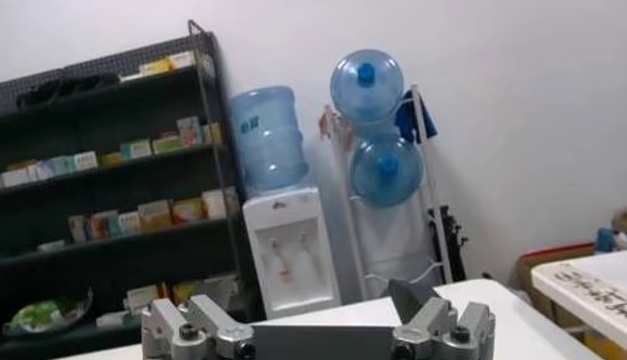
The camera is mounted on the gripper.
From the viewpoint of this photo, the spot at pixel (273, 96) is 1.60 m away.
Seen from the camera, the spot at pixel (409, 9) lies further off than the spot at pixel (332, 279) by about 0.29 m.
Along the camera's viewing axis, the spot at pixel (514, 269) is 1.96 m out.
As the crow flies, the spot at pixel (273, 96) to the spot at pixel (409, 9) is 0.78 m.
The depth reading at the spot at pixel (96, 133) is 1.92 m.
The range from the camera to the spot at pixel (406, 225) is 1.94 m.
